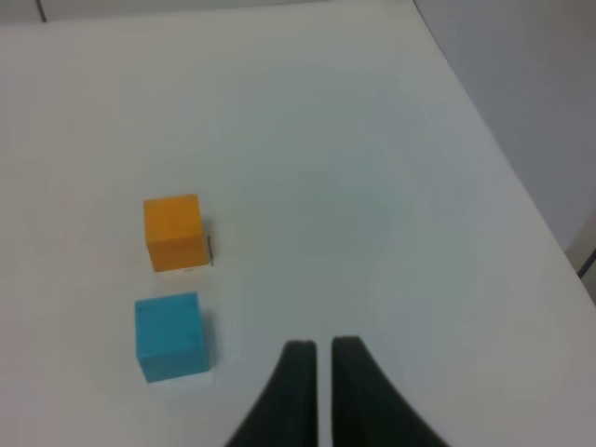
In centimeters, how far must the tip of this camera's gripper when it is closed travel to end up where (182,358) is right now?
26.3

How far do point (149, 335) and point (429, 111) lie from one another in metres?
0.363

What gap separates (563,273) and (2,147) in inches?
19.40

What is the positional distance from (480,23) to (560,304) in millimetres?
277

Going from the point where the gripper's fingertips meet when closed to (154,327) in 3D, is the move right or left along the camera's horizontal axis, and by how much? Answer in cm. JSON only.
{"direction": "left", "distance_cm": 9.6}

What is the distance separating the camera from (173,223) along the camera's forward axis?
41.8 cm

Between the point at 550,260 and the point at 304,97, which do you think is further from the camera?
the point at 304,97

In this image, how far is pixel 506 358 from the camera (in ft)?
1.318

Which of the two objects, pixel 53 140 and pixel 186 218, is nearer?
pixel 186 218

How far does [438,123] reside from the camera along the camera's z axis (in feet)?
1.852

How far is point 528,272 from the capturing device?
1.481 ft

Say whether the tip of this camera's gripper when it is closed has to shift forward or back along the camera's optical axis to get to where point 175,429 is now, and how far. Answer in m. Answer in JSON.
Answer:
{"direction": "forward", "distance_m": 0.242}

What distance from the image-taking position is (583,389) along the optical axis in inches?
15.33

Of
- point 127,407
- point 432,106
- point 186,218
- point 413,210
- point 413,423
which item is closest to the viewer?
point 413,423

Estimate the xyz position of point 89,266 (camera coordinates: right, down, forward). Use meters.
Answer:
(-0.161, 0.033, 0.439)

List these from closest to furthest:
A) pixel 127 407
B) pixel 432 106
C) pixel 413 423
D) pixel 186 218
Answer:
1. pixel 413 423
2. pixel 127 407
3. pixel 186 218
4. pixel 432 106

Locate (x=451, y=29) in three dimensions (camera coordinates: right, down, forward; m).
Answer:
(0.161, -0.209, 0.612)

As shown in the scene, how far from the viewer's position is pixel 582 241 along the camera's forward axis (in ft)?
1.451

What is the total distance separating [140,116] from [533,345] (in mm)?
401

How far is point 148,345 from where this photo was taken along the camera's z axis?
0.357 m

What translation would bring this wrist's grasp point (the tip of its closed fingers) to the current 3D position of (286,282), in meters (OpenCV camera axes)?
(-0.013, 0.015, 0.316)

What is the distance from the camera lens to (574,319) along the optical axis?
1.392ft

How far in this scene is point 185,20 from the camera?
66.4 cm

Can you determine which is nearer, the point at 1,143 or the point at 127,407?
the point at 127,407

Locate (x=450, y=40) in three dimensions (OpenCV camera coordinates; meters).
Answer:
(0.162, -0.199, 0.618)

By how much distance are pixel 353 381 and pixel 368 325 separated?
32.5cm

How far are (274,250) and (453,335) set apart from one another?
0.495 ft
